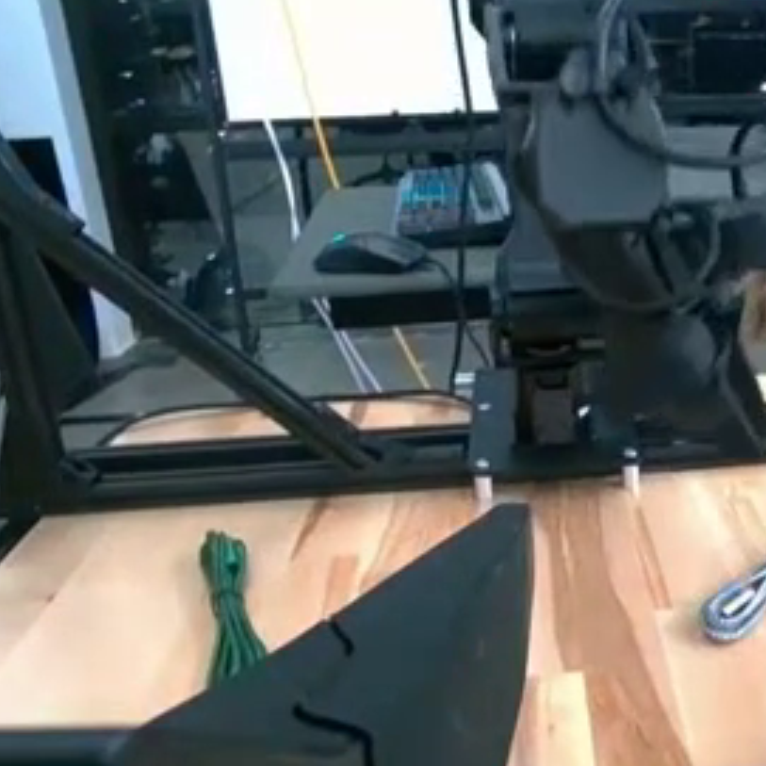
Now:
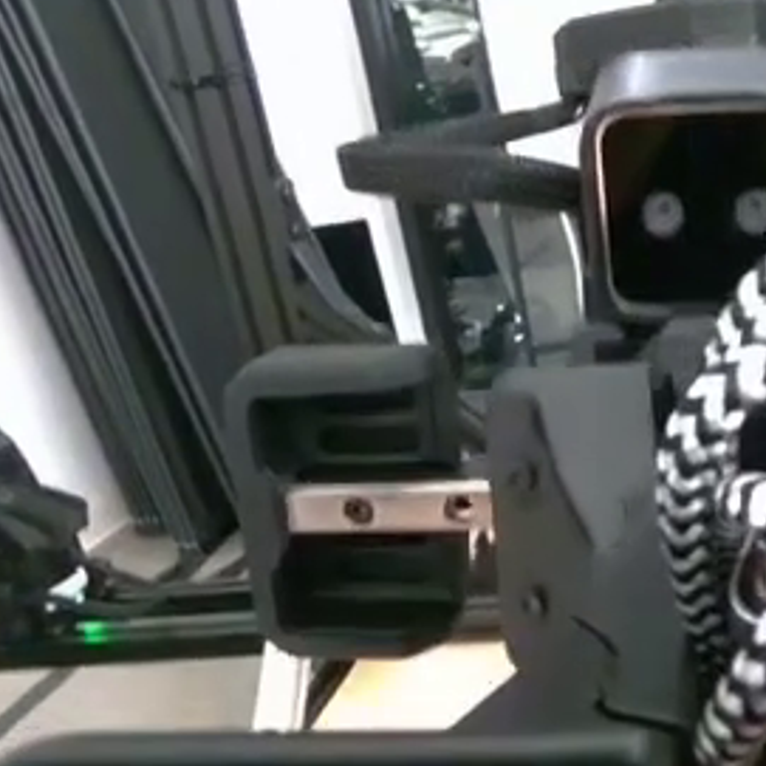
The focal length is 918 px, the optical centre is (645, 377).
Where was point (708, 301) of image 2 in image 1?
moved
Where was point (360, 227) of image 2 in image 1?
[43, 145]
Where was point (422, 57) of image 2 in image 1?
out of view
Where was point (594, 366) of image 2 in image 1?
moved
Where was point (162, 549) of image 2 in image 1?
out of view
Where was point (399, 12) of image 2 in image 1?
out of view
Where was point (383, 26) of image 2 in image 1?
out of view
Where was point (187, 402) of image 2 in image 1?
out of view
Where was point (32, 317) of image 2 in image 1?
out of view
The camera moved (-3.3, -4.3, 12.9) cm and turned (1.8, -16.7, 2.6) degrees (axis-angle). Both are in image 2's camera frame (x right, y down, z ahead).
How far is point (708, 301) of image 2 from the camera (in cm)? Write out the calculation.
In image 1: it moved, so can't triangulate
Depth by eye ≈ 17.4 cm
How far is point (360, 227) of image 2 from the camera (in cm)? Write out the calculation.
In image 1: (43, 145)
Lens distortion: too large to triangulate
Depth by eye ≈ 347.9 cm
